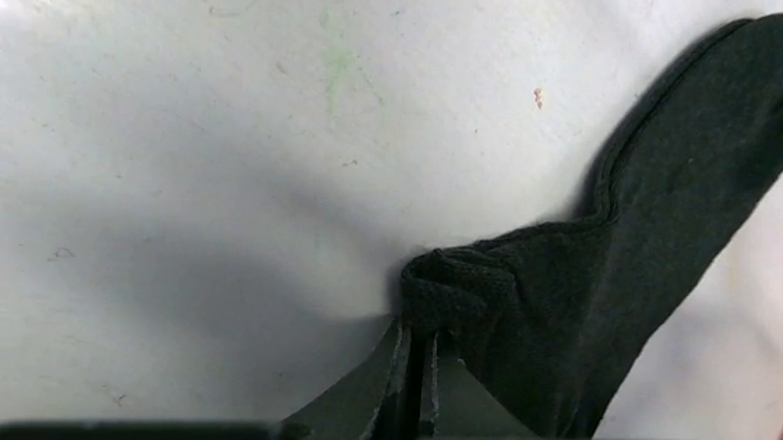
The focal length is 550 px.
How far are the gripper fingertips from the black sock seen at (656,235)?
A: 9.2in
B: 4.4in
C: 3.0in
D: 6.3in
B: 4.4in

